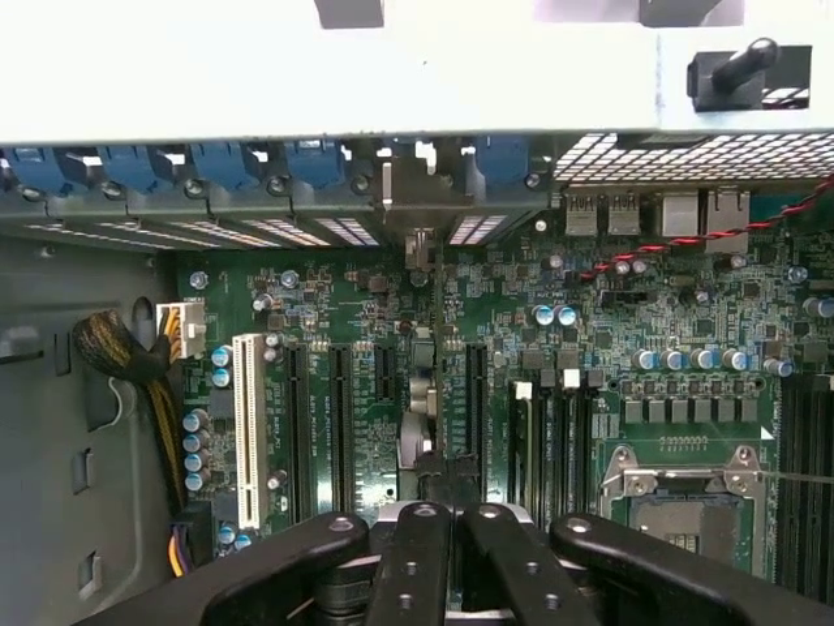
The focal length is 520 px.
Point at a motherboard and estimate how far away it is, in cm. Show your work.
Position in the image: (615, 394)
Endpoints: (184, 374), (782, 400)
Apparent span = √((782 - 184)² + (400 - 374)²) = 599 px
Actual span ≈ 27.4 cm
Depth = focal length · actual span / apparent span = 520 · 27.4 / 599 = 23.8 cm
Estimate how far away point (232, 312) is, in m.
0.233
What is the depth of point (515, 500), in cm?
23.2
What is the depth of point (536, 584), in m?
0.079
